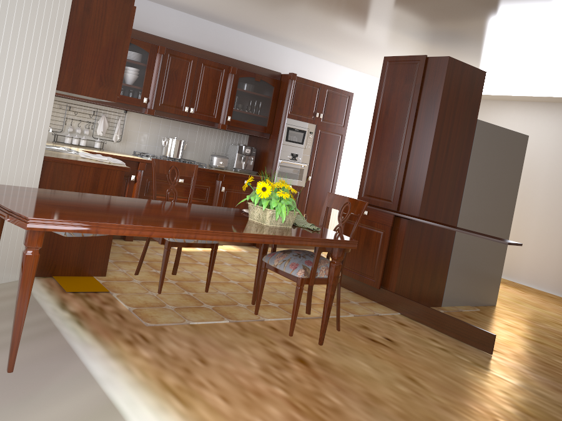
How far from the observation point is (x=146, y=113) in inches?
212

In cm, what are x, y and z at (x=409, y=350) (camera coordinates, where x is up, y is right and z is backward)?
(-92, 85, -375)

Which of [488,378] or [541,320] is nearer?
[488,378]

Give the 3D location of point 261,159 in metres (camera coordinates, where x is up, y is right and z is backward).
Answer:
(0.60, -0.23, -6.48)

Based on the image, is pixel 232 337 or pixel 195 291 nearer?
pixel 232 337

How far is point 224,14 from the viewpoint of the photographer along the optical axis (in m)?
5.63

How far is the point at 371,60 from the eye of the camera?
6639 millimetres

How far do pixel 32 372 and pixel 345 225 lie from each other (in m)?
3.21

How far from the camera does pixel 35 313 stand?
10.3ft

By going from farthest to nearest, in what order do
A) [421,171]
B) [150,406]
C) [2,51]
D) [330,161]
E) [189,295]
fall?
[330,161], [421,171], [189,295], [2,51], [150,406]

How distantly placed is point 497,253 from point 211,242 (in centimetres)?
340

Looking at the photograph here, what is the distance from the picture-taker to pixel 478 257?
537 cm

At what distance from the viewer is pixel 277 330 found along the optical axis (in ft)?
11.9

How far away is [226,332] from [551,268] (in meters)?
5.32

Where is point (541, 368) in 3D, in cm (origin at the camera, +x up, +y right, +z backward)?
(-108, 178, -389)

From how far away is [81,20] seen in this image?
361cm

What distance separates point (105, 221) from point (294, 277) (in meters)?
1.19

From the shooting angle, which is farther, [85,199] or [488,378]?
[488,378]

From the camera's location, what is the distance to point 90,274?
3993 mm

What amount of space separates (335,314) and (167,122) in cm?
303

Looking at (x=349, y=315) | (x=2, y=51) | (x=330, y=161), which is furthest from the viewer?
(x=330, y=161)

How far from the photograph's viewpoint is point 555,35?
429cm

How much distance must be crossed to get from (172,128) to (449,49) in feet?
10.1
